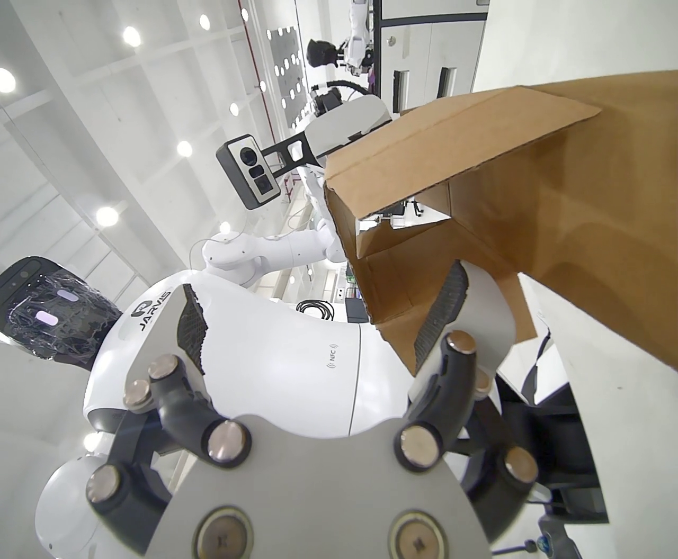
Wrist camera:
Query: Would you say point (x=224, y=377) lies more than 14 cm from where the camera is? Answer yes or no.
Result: yes
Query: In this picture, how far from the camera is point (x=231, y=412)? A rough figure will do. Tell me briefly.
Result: Looking through the camera, point (x=231, y=412) is about 33 cm away.
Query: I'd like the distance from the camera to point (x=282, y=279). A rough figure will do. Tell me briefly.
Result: Point (x=282, y=279) sits 488 cm from the camera.
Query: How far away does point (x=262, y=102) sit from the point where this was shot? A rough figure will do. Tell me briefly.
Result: In camera coordinates, point (x=262, y=102) has a depth of 550 cm.
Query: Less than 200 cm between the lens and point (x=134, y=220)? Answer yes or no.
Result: no
